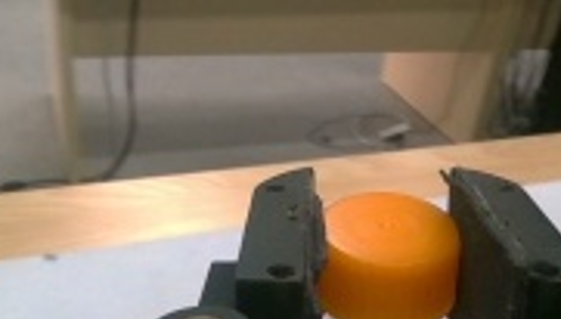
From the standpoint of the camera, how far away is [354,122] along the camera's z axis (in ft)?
7.293

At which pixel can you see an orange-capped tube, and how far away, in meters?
(385, 311), 0.092 meters

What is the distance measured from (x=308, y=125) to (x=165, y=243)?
176.6cm

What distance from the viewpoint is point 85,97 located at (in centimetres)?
198.2

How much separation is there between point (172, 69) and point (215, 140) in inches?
21.11

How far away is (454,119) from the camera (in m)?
2.101

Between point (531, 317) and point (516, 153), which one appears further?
point (516, 153)

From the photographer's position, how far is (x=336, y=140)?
82.23 inches

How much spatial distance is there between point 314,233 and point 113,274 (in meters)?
0.298

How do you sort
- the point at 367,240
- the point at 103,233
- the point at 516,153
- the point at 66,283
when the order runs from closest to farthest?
the point at 367,240
the point at 66,283
the point at 103,233
the point at 516,153

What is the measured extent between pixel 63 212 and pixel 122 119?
1560 millimetres

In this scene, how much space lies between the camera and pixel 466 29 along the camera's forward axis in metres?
1.785

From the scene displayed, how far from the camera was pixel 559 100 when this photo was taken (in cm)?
154.2

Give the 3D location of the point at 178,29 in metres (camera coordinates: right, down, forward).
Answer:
(-0.228, -0.290, 1.556)

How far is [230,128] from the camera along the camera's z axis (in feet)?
6.812

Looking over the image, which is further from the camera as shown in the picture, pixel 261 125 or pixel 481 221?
pixel 261 125

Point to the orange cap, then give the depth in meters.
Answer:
(388,261), 0.092 meters

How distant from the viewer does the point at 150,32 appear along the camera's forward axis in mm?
1538

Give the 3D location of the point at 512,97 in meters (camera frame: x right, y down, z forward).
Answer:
(0.680, -0.180, 1.957)
